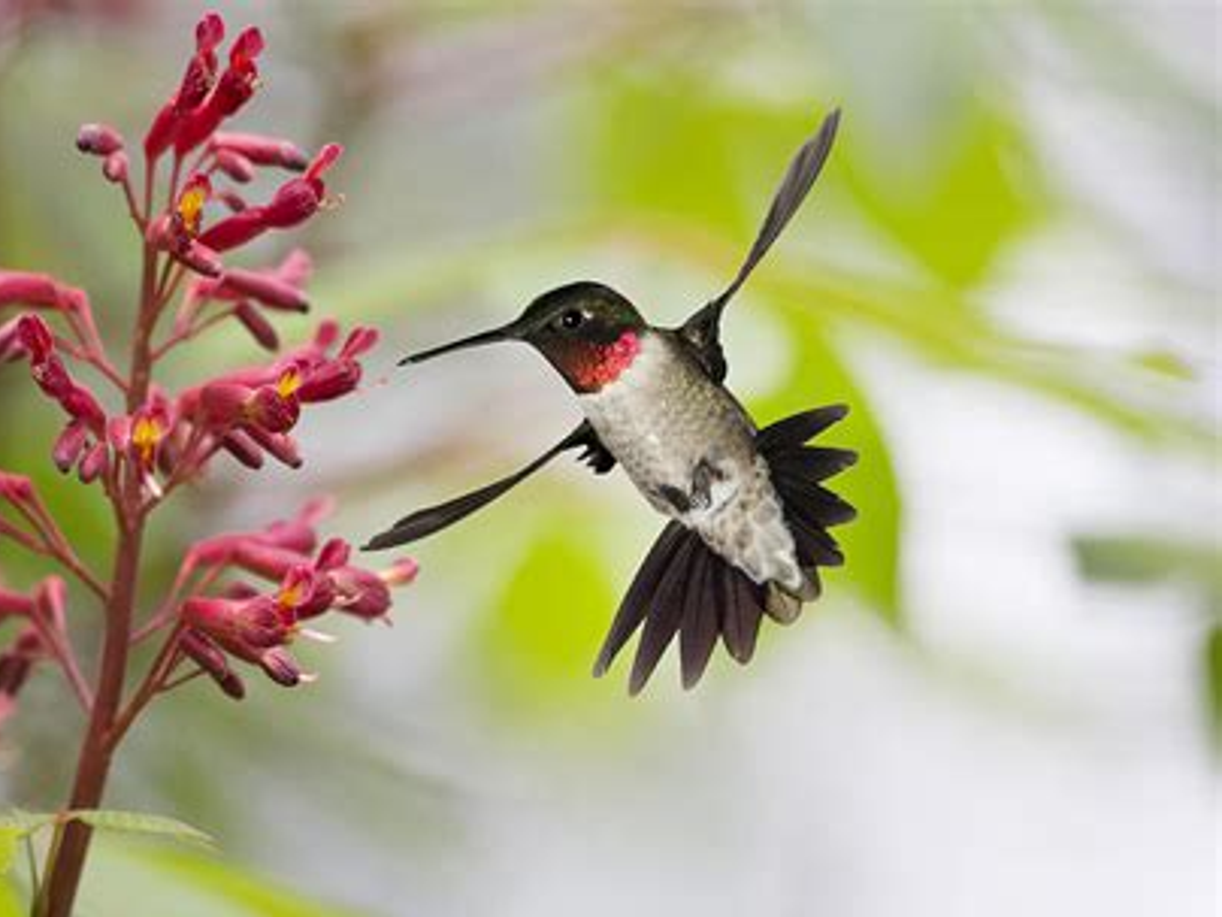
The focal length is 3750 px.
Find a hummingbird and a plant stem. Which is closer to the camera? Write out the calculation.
Hummingbird: at (685, 461), depth ≈ 42.1 cm
Plant stem: at (98, 721), depth ≈ 53.9 cm
Depths: 42.1 < 53.9
Answer: hummingbird
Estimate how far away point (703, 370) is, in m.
0.43
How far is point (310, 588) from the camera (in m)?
0.53
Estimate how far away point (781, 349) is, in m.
0.72
